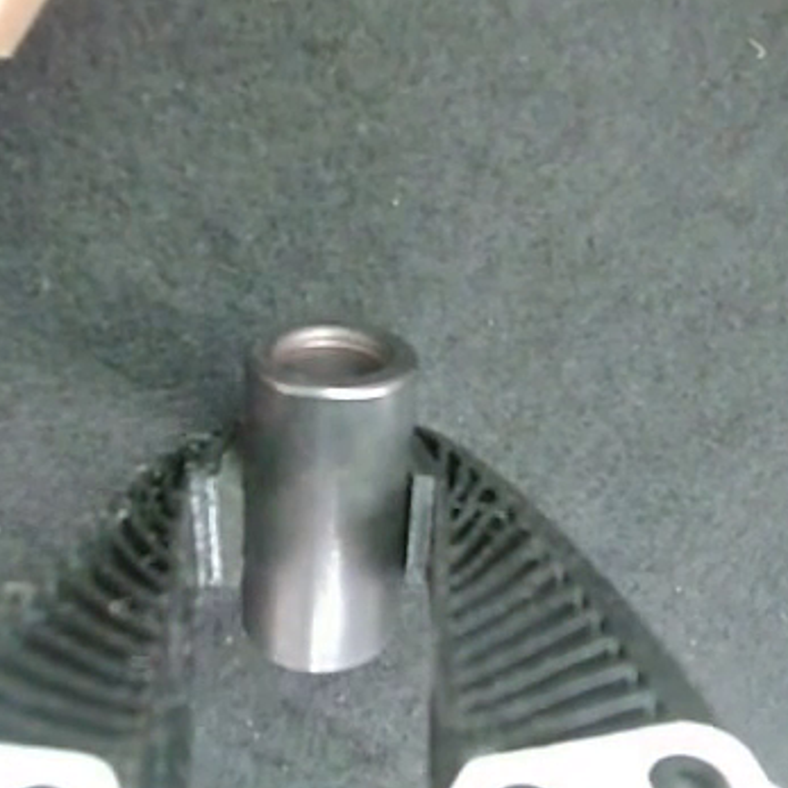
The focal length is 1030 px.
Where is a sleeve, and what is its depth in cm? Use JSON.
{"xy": [330, 514], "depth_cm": 11.7}
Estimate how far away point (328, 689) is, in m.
0.155
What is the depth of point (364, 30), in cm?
13.9
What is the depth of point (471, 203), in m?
0.147
